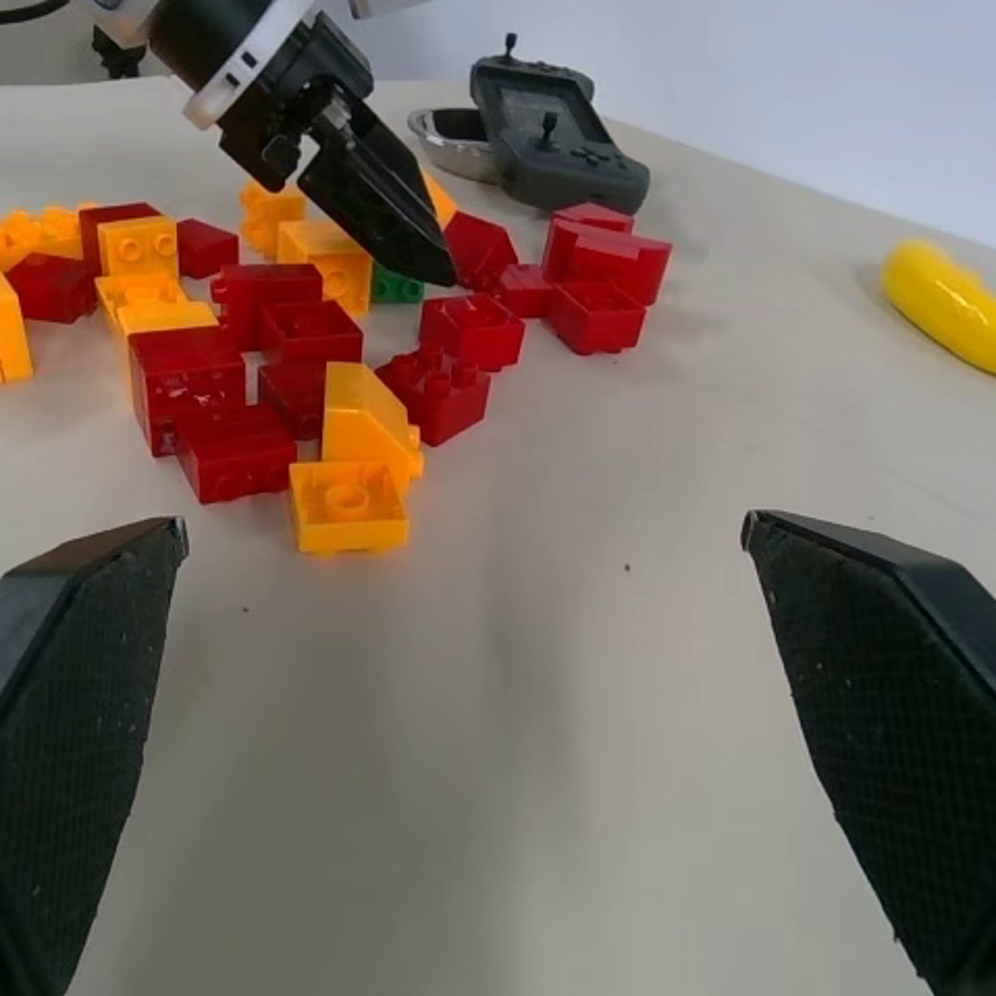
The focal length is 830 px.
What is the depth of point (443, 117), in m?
0.624
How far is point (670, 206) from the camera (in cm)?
59.4
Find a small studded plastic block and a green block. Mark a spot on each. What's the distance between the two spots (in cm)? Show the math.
Small studded plastic block: pixel (593, 319), depth ≈ 35.1 cm
Green block: pixel (394, 287), depth ≈ 37.1 cm
Gap in the image plane ≈ 8.8 cm
Depth gap = 37.1 − 35.1 = 2.0 cm
Total distance = √(gap in the image plane² + depth gap²) = √(8.8² + 2.0²) = 9.0 cm
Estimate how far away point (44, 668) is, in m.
0.066
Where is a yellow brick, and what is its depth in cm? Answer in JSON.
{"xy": [367, 429], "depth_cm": 24.3}
